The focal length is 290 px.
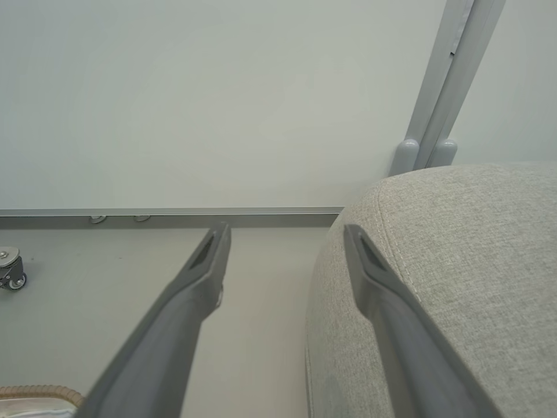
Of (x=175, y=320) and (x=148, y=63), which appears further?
(x=148, y=63)

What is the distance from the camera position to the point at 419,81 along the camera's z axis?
43.3 centimetres

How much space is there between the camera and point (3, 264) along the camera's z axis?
485mm

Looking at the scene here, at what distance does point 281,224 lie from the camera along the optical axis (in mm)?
658

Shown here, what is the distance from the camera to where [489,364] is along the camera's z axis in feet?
0.419

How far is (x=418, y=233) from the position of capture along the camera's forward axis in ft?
0.640

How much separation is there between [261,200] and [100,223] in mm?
398

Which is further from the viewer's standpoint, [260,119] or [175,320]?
[260,119]

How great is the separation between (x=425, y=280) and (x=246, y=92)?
14.77 inches

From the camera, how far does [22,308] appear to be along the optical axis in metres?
0.497

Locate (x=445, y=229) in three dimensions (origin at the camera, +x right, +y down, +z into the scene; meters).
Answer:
(0.111, 0.014, 0.188)

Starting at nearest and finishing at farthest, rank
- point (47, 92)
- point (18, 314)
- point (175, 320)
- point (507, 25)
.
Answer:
point (175, 320) → point (507, 25) → point (47, 92) → point (18, 314)

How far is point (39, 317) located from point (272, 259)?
0.433 meters

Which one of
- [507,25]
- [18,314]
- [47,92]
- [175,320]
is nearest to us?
[175,320]

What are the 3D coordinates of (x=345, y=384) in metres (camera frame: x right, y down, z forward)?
(0.043, 0.113, 0.181)

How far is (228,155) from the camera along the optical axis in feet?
1.668

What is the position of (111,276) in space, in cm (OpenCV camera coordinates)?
(-32.8, 13.3, 55.2)

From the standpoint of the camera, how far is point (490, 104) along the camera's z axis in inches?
17.91

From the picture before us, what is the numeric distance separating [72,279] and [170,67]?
444 millimetres

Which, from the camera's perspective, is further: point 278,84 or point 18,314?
point 18,314

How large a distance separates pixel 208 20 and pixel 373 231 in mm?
353

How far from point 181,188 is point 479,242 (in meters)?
0.494

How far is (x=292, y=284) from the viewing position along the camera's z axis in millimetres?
541
